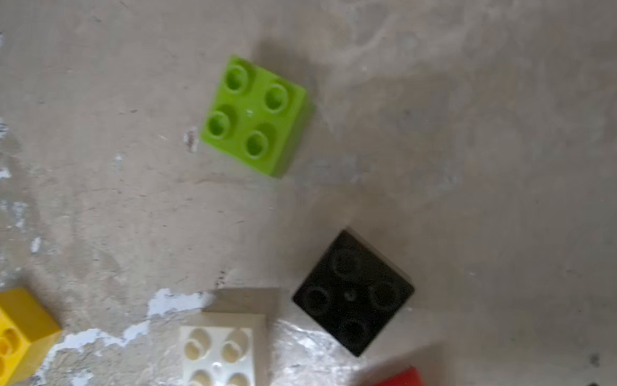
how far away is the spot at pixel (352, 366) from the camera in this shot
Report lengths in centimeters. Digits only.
14.5
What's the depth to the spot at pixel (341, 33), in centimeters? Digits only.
14.9
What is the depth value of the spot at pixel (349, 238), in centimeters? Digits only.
12.8
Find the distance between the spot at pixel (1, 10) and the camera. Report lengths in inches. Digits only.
6.9
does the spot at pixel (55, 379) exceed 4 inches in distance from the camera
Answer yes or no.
Yes
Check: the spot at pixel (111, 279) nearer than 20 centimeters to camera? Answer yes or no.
Yes
